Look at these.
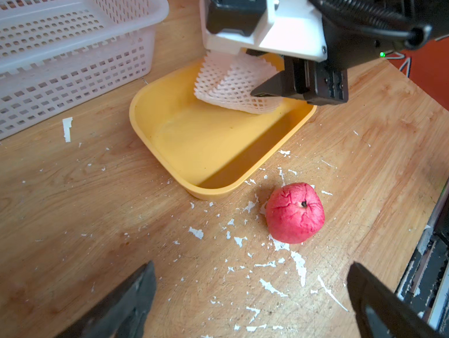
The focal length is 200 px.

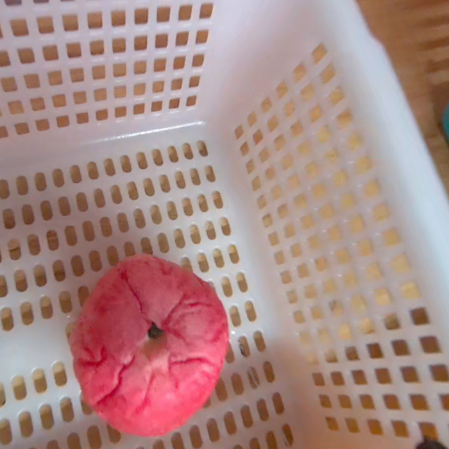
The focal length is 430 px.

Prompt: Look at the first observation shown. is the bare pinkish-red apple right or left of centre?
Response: Right

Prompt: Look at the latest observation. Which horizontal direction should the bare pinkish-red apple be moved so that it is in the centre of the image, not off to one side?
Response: Right

